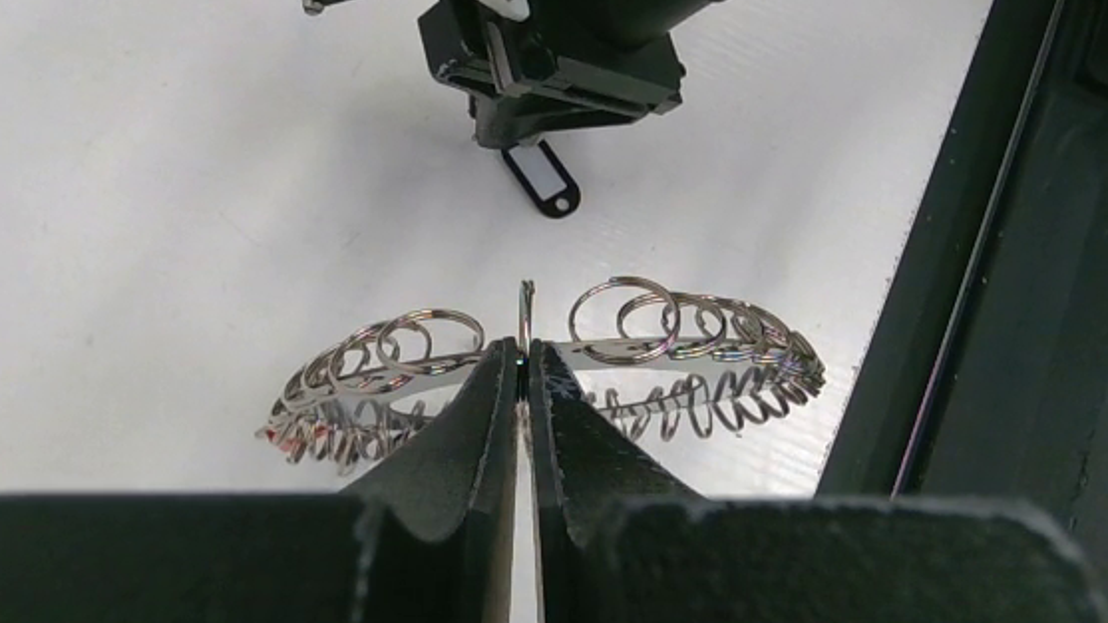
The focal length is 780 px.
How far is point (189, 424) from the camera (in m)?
0.318
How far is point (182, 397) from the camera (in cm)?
32.1
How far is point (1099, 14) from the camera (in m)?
0.388
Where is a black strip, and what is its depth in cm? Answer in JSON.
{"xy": [900, 363], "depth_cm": 34.2}
